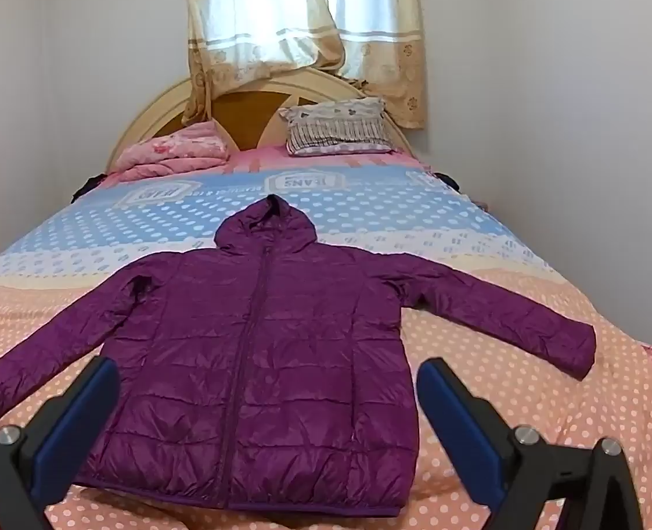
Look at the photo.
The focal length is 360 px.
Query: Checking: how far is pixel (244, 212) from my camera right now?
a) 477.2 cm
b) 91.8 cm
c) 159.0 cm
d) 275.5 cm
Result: b) 91.8 cm
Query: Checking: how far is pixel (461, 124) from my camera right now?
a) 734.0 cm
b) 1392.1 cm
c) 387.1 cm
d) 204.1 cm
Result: d) 204.1 cm
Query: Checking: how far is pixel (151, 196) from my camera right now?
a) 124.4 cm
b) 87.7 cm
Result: a) 124.4 cm
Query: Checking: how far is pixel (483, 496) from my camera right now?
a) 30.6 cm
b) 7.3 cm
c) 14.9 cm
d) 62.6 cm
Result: b) 7.3 cm
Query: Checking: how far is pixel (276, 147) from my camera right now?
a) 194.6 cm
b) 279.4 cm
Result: a) 194.6 cm
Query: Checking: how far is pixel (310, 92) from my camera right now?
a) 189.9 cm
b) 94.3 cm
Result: a) 189.9 cm
